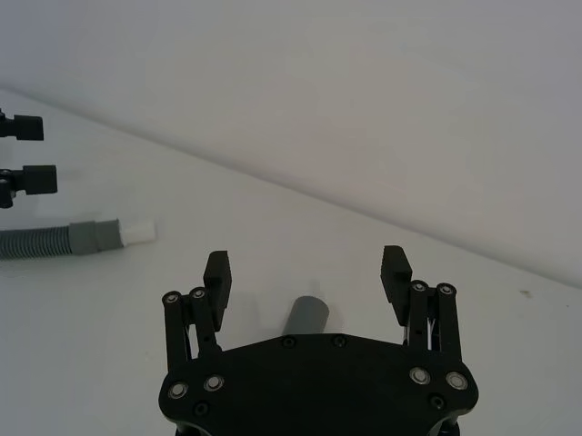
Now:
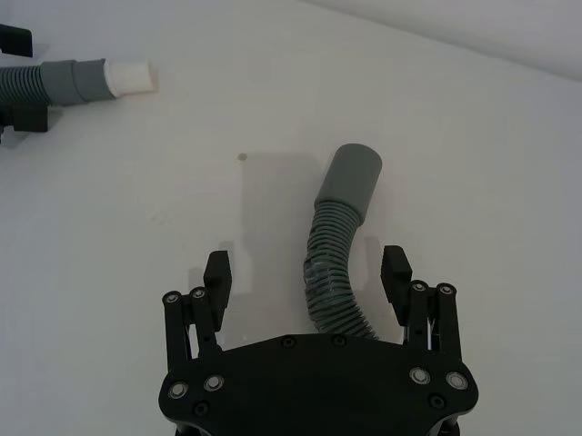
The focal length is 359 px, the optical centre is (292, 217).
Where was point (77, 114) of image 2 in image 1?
[90, 261]
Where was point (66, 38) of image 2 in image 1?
[85, 199]
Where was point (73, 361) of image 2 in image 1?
out of view
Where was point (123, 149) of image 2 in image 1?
[127, 290]
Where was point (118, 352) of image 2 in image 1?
out of view
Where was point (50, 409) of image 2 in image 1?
out of view
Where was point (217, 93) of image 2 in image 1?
[205, 246]
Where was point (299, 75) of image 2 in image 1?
[268, 234]
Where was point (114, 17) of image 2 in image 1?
[124, 185]
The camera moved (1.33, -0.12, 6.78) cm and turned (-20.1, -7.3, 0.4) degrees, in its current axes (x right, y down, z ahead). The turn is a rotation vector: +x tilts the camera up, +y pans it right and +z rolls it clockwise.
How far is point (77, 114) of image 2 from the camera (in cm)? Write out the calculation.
Match in image 1: (90, 261)
Lens distortion: small
Corrected for the turn = (90, 261) rotated by (20.1, 7.3, -0.4) degrees = (144, 136)
Parallax in x = 144 − 77 = 67 px
Pixels from centre = 144 − 292 = -148 px
Depth = (focal length × move right − pixels from centre × move ahead) / parallax = (359 × 1.33 − (-148) × 6.78) / 67 = (477.47 − (-1003.44)) / 67 = 1480.91 / 67 = 22.1 cm
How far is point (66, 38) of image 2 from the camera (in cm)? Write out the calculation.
Match in image 1: (85, 199)
Lens distortion: small
Corrected for the turn = (85, 199) rotated by (20.1, 7.3, -0.4) degrees = (128, 72)
Parallax in x = 128 − 66 = 62 px
Pixels from centre = 128 − 292 = -164 px
Depth = (focal length × move right − pixels from centre × move ahead) / parallax = (359 × 1.33 − (-164) × 6.78) / 62 = (477.47 − (-1111.92)) / 62 = 1589.39 / 62 = 25.6 cm
